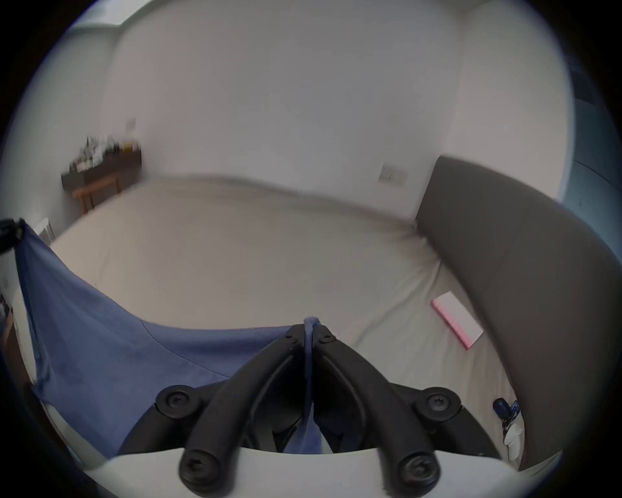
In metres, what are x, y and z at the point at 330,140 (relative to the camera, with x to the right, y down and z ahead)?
(0.114, -0.630, 0.949)

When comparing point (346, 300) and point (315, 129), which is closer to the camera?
point (346, 300)

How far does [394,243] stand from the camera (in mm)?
832

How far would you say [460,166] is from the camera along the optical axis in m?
0.693

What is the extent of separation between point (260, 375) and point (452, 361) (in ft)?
1.804

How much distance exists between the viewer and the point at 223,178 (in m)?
1.119

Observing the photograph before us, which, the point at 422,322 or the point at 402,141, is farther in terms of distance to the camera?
the point at 402,141

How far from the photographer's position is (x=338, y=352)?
0.078 metres

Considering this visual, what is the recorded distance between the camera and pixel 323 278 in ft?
1.770

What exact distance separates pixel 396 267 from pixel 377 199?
608 millimetres

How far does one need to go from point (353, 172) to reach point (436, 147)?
0.593 metres

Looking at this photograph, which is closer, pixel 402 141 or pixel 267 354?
pixel 267 354

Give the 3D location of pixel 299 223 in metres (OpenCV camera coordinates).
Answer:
(-0.049, -0.114, 0.798)

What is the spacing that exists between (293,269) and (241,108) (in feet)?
3.428

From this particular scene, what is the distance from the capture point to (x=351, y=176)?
105.3 centimetres

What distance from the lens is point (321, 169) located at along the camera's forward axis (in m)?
1.046

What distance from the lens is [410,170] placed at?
3.220 feet
